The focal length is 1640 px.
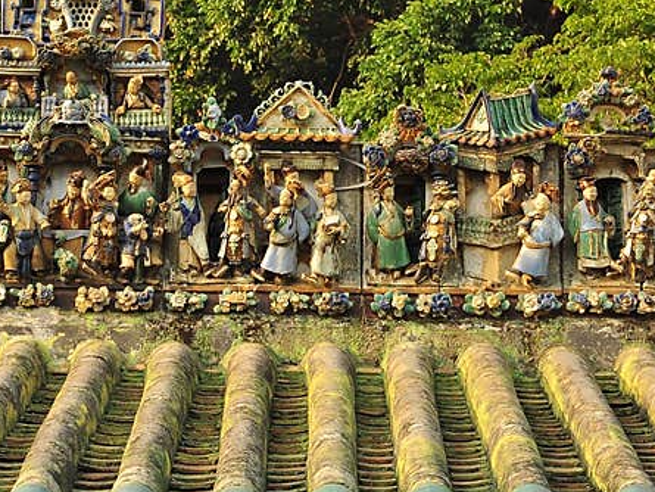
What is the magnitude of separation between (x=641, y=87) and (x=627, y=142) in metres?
10.0

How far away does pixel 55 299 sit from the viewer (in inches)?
424

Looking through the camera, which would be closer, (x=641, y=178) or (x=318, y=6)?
(x=641, y=178)

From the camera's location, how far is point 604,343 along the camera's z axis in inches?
423

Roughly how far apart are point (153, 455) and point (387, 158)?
3.12 metres

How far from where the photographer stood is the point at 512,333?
10.8 m

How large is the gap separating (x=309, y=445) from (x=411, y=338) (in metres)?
2.15

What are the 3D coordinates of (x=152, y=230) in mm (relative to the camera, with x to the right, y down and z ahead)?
(-1149, -101, 10695)

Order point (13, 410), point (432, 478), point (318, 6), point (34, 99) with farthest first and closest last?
point (318, 6), point (34, 99), point (13, 410), point (432, 478)

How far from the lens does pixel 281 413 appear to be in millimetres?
9835

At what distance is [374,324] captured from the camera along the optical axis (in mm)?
10801

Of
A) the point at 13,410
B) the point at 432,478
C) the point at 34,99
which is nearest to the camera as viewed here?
the point at 432,478

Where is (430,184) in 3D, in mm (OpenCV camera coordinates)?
(681, -405, 10862)

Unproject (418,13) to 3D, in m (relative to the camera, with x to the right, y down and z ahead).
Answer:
(1.34, -3.39, 23.93)

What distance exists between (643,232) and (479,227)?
1.06 meters

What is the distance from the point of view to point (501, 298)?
10.7 m

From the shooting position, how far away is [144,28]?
1166 cm

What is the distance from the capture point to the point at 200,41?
88.2 feet

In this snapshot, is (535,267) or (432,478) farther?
(535,267)

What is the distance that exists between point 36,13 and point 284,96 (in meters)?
2.09

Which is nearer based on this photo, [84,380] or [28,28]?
[84,380]

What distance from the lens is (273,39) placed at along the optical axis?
85.8ft

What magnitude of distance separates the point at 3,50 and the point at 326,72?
16.4 metres
